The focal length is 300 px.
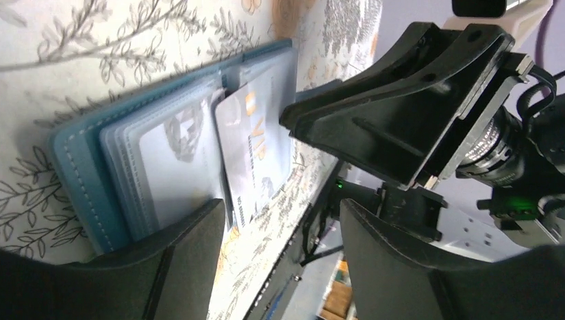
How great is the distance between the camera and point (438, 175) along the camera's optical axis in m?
0.180

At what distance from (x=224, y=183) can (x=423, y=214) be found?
31.5 cm

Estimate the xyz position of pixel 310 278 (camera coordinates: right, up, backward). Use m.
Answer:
(0.048, -0.204, -0.502)

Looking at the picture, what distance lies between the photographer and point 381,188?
1.392 feet

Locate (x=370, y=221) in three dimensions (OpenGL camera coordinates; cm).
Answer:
(3.2, -2.2, -10.6)

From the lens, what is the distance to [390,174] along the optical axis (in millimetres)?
180

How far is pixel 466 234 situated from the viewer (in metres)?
0.371

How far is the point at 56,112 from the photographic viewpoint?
82 millimetres

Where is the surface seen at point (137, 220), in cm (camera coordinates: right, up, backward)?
(-5.0, -2.1, -10.2)

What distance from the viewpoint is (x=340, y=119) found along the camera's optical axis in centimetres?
16.5

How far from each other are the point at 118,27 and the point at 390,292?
0.111 metres

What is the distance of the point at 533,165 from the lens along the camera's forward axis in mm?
218

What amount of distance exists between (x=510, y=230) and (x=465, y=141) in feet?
0.434

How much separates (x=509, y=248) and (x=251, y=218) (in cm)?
36.4

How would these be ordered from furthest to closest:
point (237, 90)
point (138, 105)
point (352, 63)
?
point (352, 63)
point (237, 90)
point (138, 105)

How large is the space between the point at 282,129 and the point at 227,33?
0.072 meters

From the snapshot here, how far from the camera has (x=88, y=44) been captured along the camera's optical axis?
8.4 cm

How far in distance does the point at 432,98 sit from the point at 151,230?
6.39 inches

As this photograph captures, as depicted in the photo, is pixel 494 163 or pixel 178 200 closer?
pixel 178 200

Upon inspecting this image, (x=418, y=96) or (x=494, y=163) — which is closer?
(x=418, y=96)

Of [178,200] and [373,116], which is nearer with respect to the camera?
[178,200]

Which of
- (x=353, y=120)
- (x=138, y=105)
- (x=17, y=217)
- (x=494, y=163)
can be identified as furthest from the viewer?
(x=494, y=163)

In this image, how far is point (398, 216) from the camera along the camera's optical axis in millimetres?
373
